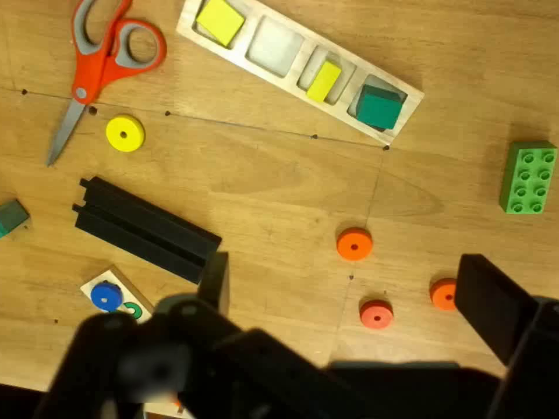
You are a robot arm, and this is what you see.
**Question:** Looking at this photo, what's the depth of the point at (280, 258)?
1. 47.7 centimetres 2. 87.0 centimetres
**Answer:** 1

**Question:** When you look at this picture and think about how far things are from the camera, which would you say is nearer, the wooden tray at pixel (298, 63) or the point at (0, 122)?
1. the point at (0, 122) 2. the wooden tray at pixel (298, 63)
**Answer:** 2

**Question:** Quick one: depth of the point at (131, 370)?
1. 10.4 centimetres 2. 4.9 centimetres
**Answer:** 1

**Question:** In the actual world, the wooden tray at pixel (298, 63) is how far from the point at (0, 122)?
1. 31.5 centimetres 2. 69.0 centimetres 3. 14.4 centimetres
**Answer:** 1

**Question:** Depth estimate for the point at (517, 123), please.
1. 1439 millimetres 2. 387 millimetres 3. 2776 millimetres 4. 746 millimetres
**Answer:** 2

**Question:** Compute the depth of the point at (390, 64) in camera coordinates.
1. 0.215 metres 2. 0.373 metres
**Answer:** 2

